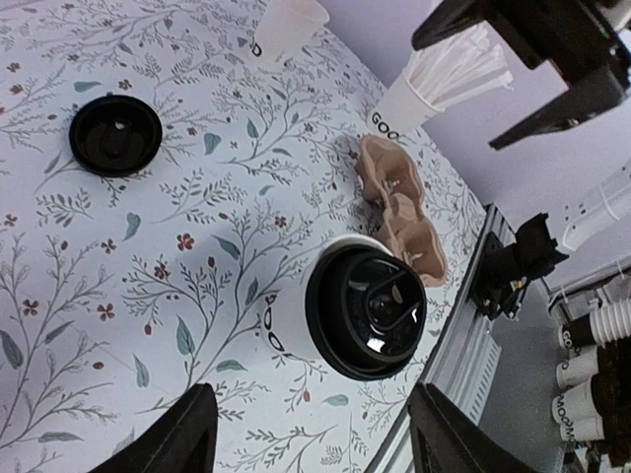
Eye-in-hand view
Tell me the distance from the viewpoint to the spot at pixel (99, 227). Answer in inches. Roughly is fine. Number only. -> 10
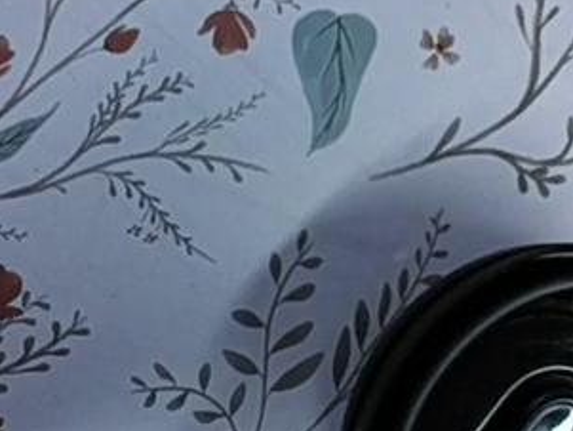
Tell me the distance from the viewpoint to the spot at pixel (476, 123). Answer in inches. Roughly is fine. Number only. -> 6
